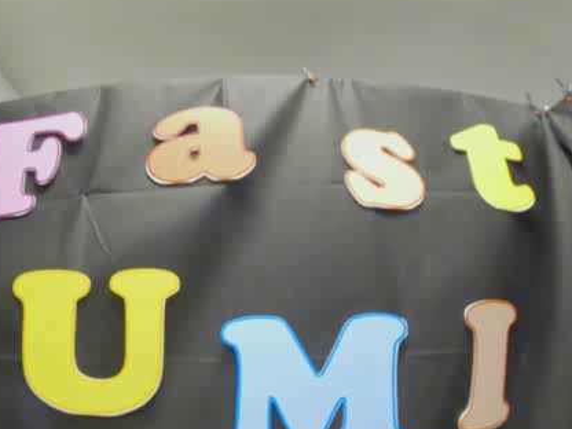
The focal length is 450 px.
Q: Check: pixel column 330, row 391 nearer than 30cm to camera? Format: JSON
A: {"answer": false}
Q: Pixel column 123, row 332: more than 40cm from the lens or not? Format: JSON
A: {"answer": true}
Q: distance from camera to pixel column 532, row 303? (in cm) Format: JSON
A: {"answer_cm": 90.5}
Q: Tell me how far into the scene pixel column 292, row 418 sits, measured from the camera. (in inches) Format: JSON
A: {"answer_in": 29.8}
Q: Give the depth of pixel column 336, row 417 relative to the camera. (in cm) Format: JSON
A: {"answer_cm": 77.4}
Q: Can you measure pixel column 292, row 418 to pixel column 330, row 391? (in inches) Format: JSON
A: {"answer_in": 3.8}
